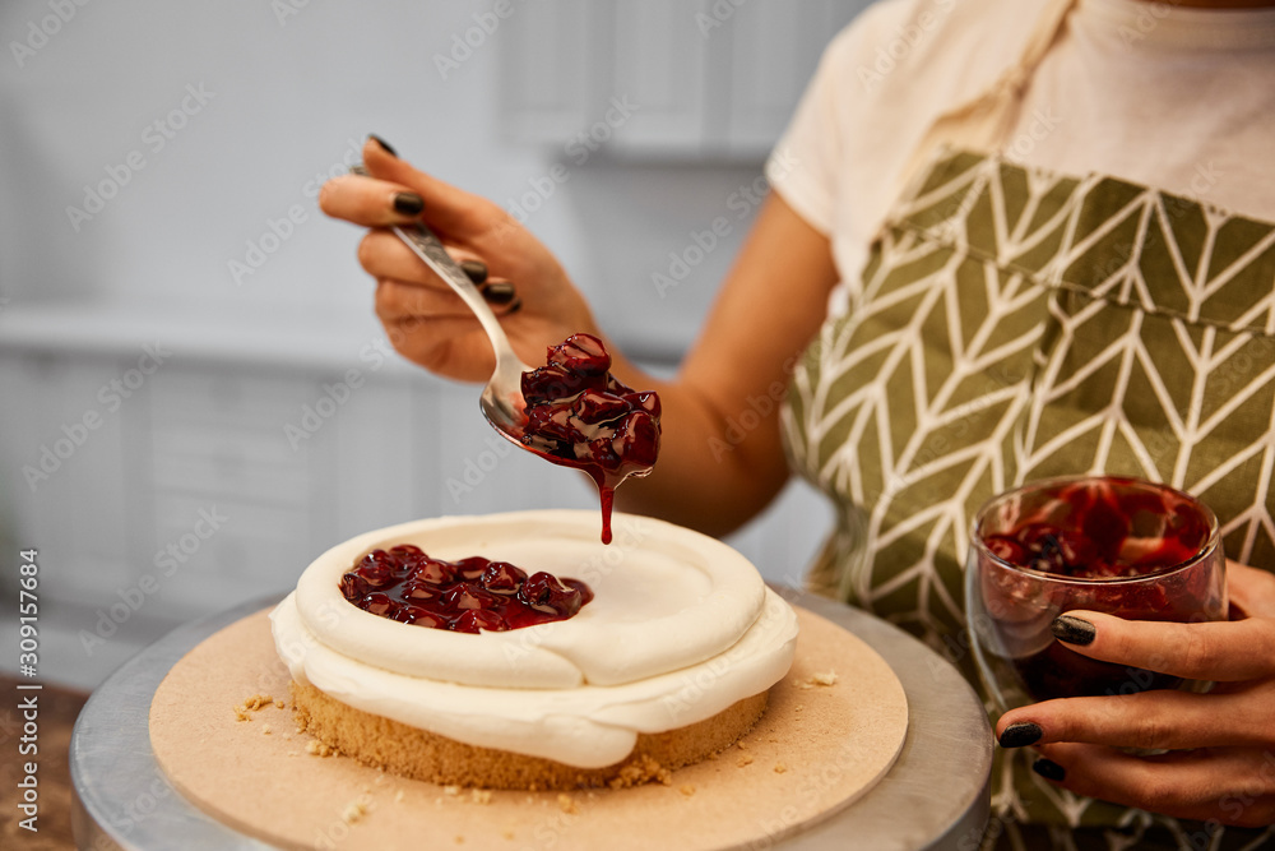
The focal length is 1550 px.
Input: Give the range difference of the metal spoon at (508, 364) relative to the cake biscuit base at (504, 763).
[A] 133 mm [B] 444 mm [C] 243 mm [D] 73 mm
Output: A
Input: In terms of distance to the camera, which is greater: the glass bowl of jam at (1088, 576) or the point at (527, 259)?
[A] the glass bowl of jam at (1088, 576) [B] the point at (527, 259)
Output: B
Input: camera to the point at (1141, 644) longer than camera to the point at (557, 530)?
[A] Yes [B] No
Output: B
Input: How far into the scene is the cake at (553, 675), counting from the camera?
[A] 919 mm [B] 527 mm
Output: B
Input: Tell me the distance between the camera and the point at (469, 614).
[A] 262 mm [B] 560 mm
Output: B
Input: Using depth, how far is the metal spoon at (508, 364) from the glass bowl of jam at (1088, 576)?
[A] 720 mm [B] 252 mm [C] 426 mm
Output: B
